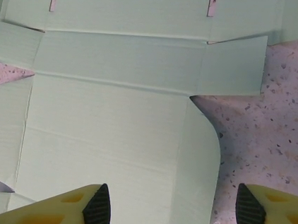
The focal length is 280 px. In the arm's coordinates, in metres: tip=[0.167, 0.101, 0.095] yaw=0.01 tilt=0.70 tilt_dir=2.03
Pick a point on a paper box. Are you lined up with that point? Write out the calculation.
Paper box: at (133, 64)
Where the gripper would land if lowered straight down: (221, 170)
Offset right in the image: about -0.063 m
Offset up in the image: about 0.076 m
Image right, in the arm's axes = (cos(yaw), sin(yaw)) = (cos(0.01), sin(0.01)) = (1.000, 0.010)
Image up, in the arm's axes = (-sin(yaw), cos(yaw)) = (-0.010, 1.000)
Move = offset right * image right + offset up * image up = -0.063 * (1.000, 0.010) + 0.076 * (-0.010, 1.000) = (-0.064, 0.075) m
Target = tip + move = (0.167, 0.101) + (-0.064, 0.075) = (0.103, 0.176) m
Distance to move = sqrt((-0.064)^2 + 0.075^2) = 0.099 m
Lined up (within 0.02 m)? 0.099 >= 0.02, so no
